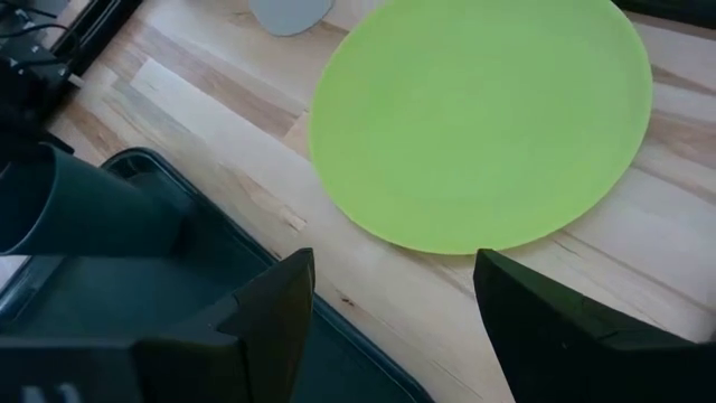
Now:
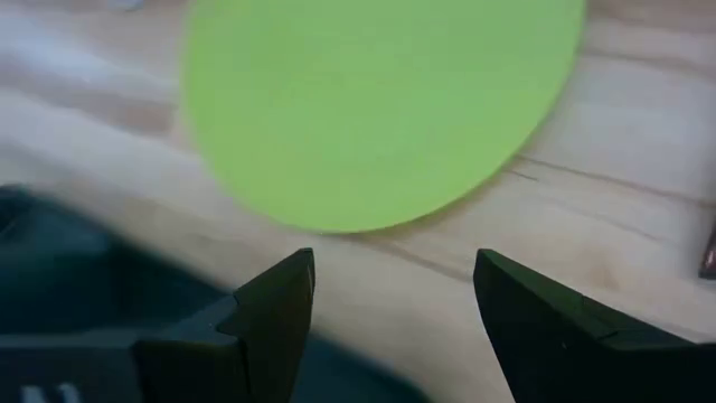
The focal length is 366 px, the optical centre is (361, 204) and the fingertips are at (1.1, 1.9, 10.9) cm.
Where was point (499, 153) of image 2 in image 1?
[550, 224]
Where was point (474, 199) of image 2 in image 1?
[520, 254]
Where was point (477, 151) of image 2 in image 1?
[532, 217]
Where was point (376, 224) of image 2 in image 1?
[432, 249]
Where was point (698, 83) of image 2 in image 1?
out of view
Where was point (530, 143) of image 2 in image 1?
[577, 224]
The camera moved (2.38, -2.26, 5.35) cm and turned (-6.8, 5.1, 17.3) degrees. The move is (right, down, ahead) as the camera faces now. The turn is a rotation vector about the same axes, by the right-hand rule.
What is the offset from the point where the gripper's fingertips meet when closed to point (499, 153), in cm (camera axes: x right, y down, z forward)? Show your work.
Same point in image 1: (550, 224)
Lens distortion: small, but the shift is too small to rely on once the turn is undone
Depth ≈ 18.3 cm
Right of the camera = (x - centre x) × depth / focal length = (499 - 361) × 18.3 / 366 = 6.9 cm
Down from the camera = (y - centre y) × depth / focal length = (153 - 204) × 18.3 / 366 = -2.6 cm
From the fingertips = (right, down, depth) - fingertips = (6.9, -2.6, 18.3) - (1.1, 1.9, 10.9) = (5.8, -4.5, 7.4) cm
Between the fingers? no
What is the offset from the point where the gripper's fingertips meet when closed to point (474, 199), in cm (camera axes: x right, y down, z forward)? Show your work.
Same point in image 1: (520, 254)
Lens distortion: small
With the camera's turn undone = (520, 254) rotated by (6.8, -5.1, -17.3) degrees = (484, 167)
Shift in y = 167 - 199 = -32 px
Pixels from centre = 167 - 204 = -37 px
Depth = (focal length × move down - pixels from centre × move ahead) / shift = (366 × (-2.26) - (-37) × 5.35) / (-32) = (-827.16 - (-197.95)) / (-32) = -629.21 / (-32) = 19.7 cm
Right of the camera = (x - centre x) × depth / focal length = (474 - 361) × 19.7 / 366 = 6.1 cm
Down from the camera = (y - centre y) × depth / focal length = (199 - 204) × 19.7 / 366 = -0.3 cm
From the fingertips = (right, down, depth) - fingertips = (6.1, -0.3, 19.7) - (1.1, 1.9, 10.9) = (5.0, -2.2, 8.8) cm
Between the fingers? no
